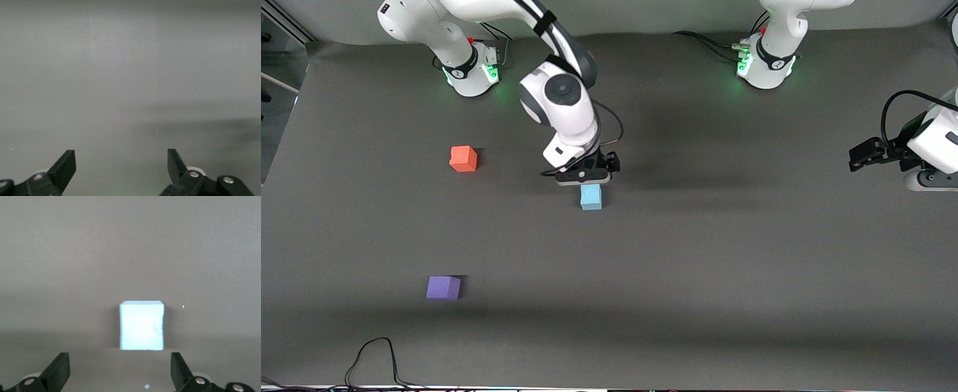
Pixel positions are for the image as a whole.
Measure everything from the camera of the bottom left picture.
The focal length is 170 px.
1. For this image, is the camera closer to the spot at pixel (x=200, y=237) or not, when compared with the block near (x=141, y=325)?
No
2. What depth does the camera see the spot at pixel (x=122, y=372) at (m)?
About 0.295 m
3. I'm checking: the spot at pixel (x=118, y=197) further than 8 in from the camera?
Yes
